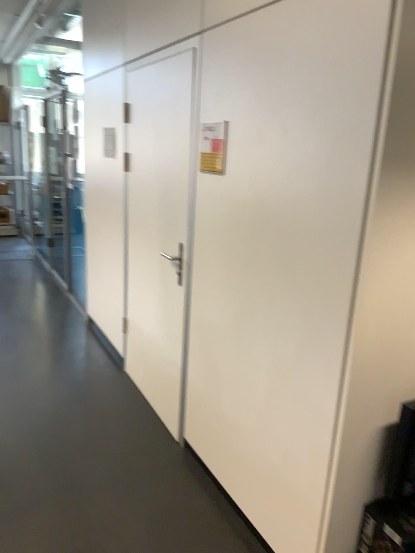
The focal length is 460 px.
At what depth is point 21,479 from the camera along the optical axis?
2.23 meters

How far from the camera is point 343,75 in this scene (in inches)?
52.2

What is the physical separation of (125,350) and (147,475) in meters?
1.21

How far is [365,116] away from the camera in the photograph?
1.26 metres

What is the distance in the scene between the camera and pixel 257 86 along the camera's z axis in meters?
1.72

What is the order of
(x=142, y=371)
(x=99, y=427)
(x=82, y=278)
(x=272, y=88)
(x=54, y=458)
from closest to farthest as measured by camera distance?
(x=272, y=88) < (x=54, y=458) < (x=99, y=427) < (x=142, y=371) < (x=82, y=278)

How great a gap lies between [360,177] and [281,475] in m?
1.13

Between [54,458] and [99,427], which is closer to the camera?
[54,458]

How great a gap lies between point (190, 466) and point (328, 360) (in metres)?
1.26

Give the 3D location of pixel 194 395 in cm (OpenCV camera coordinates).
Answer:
(-6, 65, 239)

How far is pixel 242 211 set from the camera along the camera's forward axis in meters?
1.88

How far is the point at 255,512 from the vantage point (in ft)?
6.36

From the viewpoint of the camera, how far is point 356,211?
4.28 feet

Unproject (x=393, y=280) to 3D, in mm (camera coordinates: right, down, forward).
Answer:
(536, 30, 1328)

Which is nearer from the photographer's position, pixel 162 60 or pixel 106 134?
pixel 162 60

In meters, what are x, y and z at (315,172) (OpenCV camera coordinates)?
(0.34, -0.31, 1.46)

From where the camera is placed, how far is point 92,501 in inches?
83.5

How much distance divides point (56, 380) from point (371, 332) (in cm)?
238

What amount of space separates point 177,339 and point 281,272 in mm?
1015

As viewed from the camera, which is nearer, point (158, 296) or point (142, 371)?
point (158, 296)

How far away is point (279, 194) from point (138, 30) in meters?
1.50

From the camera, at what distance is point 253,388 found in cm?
188

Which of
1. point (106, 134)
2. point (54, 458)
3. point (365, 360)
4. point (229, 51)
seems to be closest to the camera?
point (365, 360)
